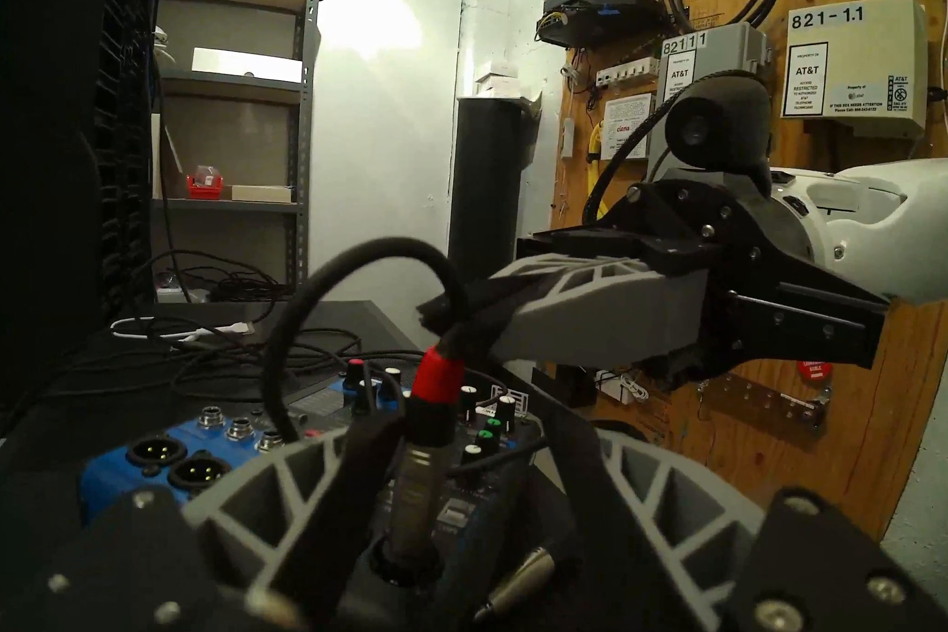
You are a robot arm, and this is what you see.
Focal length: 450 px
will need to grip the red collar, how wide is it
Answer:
~12 mm
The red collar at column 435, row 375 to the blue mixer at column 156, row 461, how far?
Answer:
~124 mm
